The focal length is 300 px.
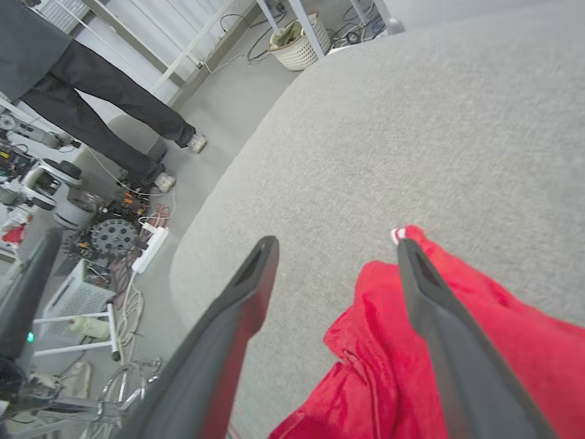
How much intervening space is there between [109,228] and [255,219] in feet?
6.427

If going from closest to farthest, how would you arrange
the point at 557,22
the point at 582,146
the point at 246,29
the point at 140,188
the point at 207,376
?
the point at 207,376, the point at 582,146, the point at 557,22, the point at 140,188, the point at 246,29

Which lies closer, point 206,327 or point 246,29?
point 206,327

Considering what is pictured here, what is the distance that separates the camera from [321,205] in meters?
0.302

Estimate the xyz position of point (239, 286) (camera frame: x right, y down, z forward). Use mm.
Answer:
(-15, 19, 87)

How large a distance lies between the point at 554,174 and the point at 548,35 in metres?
0.141

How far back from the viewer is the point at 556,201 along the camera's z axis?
0.155 metres

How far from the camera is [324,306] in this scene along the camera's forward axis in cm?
24.6

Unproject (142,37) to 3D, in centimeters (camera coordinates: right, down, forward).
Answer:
(-138.2, -168.2, 285.1)

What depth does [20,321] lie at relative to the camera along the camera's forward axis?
0.706 feet

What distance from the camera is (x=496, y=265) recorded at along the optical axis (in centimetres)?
16.3

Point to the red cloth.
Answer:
(547,372)

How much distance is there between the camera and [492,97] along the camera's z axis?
8.57 inches

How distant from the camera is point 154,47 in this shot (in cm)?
291.6

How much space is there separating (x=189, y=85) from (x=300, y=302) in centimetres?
337.7

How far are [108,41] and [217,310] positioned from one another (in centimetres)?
352.0

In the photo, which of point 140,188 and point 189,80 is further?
point 189,80

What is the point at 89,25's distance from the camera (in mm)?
2660
